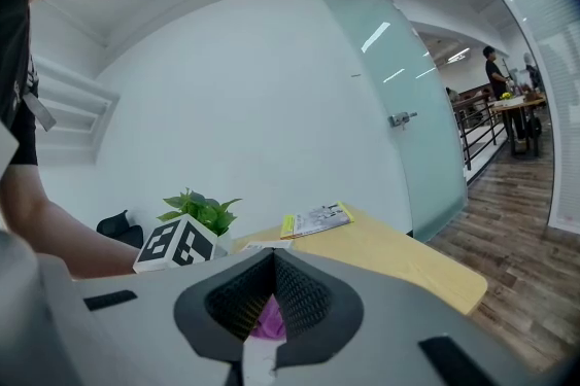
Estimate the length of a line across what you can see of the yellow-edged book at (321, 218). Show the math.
True span ≈ 26.5 cm
Opposite edges: (281, 229), (348, 212)
Span in the image = √((348 − 281)² + (229 − 212)²) = 69 px
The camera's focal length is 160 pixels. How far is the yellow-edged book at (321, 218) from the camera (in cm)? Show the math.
Distance = focal length × true span ÷ span in the image = 160 × 26.5 ÷ 69 = 61.4 cm
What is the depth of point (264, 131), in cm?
97.1
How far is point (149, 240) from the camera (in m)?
0.152
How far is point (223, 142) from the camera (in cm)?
96.7
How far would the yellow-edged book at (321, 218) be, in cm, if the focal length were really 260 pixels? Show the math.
Distance = focal length × true span ÷ span in the image = 260 × 26.5 ÷ 69 = 99.9 cm
